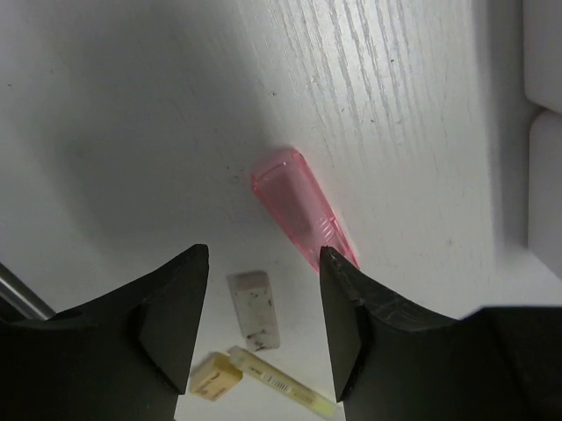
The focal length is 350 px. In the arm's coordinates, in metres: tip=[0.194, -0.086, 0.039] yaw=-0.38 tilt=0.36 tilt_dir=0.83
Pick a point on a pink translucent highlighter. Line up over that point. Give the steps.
Pink translucent highlighter: at (285, 186)
Where the gripper would land: (256, 217)
Error right in the picture ≈ 0.014 m
Error up in the picture ≈ 0.019 m
Picture right, in the arm's axes = (cos(yaw), sin(yaw)) = (cos(-0.38), sin(-0.38)) = (0.929, -0.371)
Picture up, in the arm's axes = (-sin(yaw), cos(yaw)) = (0.371, 0.929)
Move = error right × picture right + error up × picture up = 0.014 × (0.929, -0.371) + 0.019 × (0.371, 0.929) = (0.020, 0.012) m
New position = tip + move = (0.194, -0.086) + (0.020, 0.012) = (0.214, -0.074) m
Length of the move = √(0.020² + 0.012²) = 0.023 m
Lined up before moving (within 0.02 m)? 0.023 ≥ 0.02, so no
